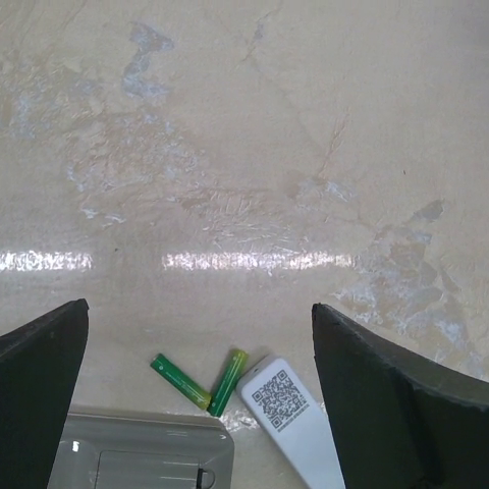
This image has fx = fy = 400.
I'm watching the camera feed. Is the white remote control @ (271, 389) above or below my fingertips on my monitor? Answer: Below.
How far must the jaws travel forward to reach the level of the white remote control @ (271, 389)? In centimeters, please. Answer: 1.5 cm.
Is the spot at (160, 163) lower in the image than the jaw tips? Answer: No.
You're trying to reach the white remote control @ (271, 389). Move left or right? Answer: Right.
